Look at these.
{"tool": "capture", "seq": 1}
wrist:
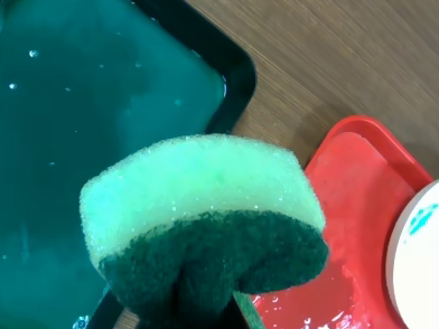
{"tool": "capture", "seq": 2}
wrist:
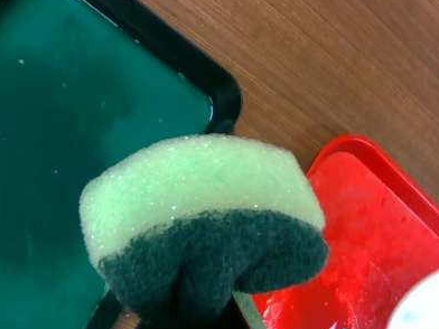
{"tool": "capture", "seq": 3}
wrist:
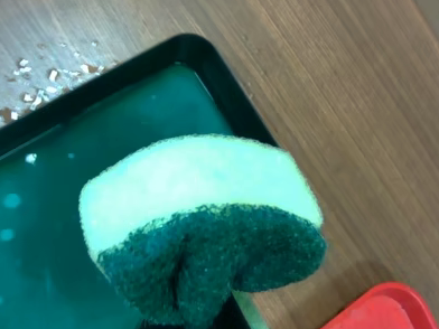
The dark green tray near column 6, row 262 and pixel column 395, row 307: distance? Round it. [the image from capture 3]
I get 34 centimeters.
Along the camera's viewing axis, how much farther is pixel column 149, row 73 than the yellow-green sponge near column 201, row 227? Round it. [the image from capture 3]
Something like 24 centimeters.
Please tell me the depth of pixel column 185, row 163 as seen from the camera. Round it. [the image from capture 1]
The camera is 7 centimeters from pixel column 185, row 163.
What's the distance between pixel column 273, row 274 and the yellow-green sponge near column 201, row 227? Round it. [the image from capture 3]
Approximately 3 centimeters.
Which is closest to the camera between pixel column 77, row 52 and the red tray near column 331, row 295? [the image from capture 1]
Pixel column 77, row 52 is closer to the camera.
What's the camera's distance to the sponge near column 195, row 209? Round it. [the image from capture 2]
Depth: 7 centimeters.
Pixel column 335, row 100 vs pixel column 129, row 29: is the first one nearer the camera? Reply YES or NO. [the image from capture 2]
NO
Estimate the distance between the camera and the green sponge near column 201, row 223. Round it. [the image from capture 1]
6 centimeters.
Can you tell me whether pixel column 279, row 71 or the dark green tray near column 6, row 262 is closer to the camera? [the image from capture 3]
Should be the dark green tray near column 6, row 262.
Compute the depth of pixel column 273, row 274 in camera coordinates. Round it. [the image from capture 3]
About 8 centimeters.
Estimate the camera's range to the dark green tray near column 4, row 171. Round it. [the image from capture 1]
Roughly 24 centimeters.
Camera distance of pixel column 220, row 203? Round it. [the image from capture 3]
Somewhere near 6 centimeters.
